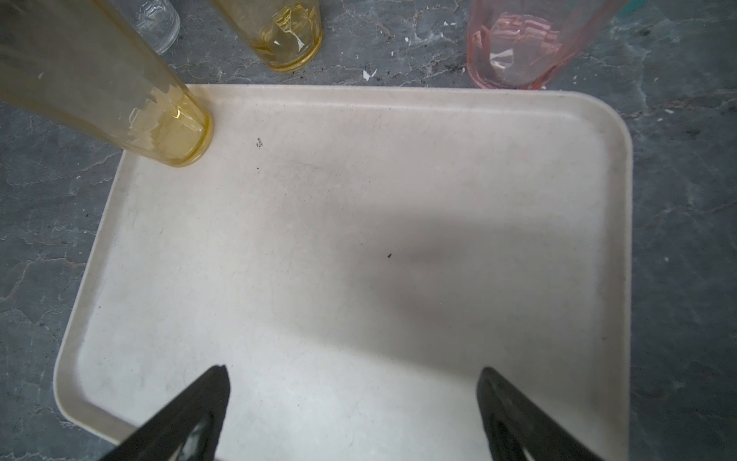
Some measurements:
[request] From the camera's perspective, should a hand pushing the pink tumbler at <556, 35> sideways toward the gripper start on its right or left side?
[reply] right
[request] To shrink the gap between the tall amber tumbler at <83, 72> and the pink tumbler at <556, 35>, which way in the picture should the tall amber tumbler at <83, 72> be slid, left or right?
[reply] right
